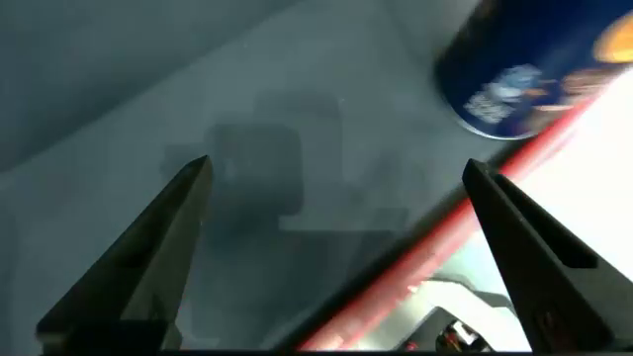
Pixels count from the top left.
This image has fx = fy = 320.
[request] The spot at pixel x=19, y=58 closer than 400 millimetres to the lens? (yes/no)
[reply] yes
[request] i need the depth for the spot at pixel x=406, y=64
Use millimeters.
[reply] approximately 186 millimetres
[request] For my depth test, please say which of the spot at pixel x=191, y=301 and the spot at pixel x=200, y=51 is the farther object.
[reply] the spot at pixel x=200, y=51
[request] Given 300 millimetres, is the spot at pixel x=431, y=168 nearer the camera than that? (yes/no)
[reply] yes
